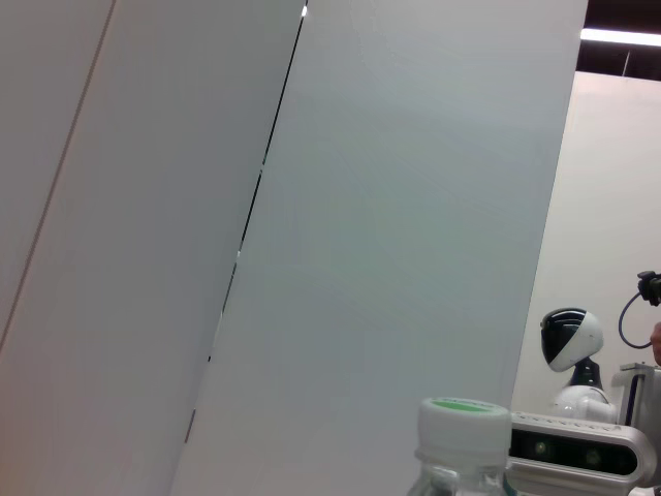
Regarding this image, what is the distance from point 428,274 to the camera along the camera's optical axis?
2.683 ft

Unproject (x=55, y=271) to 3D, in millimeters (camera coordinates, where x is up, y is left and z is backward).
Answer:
(-17, 217, -513)

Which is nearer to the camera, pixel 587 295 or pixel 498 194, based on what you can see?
pixel 498 194

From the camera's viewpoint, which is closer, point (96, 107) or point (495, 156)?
point (96, 107)

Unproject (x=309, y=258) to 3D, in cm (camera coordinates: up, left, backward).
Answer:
(-1.2, 1.9, -84.9)

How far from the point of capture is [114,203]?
22.40 inches

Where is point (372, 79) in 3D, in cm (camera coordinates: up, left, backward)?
(23.9, -6.8, -87.9)

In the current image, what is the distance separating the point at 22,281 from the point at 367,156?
501mm

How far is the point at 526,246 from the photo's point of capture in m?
0.804

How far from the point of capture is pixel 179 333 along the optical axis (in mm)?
750

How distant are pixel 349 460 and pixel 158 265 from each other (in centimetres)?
34.7

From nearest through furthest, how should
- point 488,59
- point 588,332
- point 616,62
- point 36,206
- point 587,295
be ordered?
1. point 36,206
2. point 488,59
3. point 588,332
4. point 587,295
5. point 616,62

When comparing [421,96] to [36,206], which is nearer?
[36,206]

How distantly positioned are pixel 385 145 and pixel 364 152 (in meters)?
0.031

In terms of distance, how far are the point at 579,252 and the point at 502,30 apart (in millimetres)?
1870

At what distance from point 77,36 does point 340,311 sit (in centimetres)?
47.4

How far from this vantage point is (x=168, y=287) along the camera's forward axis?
700 millimetres

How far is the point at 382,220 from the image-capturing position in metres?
0.841

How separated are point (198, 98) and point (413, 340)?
1.298 feet

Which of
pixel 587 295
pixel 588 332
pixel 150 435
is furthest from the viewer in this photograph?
pixel 587 295

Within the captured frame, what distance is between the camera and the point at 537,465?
0.265 m

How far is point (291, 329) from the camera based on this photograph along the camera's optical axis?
83.6 centimetres

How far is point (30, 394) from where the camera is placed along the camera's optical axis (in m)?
0.518
